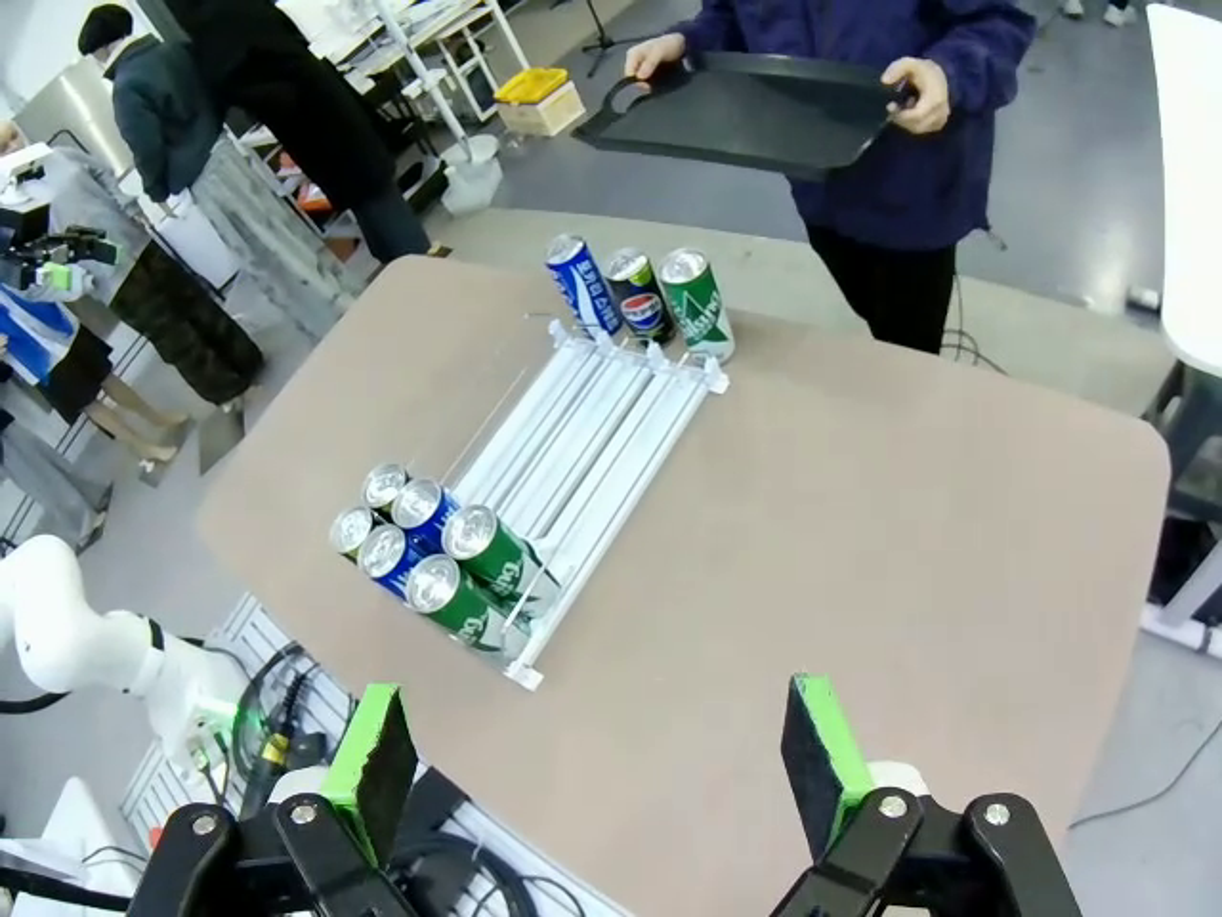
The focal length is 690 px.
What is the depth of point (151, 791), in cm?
90.6
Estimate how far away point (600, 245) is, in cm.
246.5
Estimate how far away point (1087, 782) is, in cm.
40.8
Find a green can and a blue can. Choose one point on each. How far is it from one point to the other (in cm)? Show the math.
Green can: pixel (478, 539), depth ≈ 55.7 cm
Blue can: pixel (422, 507), depth ≈ 59.9 cm
Gap in the image plane ≈ 6.3 cm
Depth gap = 59.9 - 55.7 = 4.2 cm
Total distance = √(gap in the image plane² + depth gap²) = √(6.3² + 4.2²) = 7.6 cm
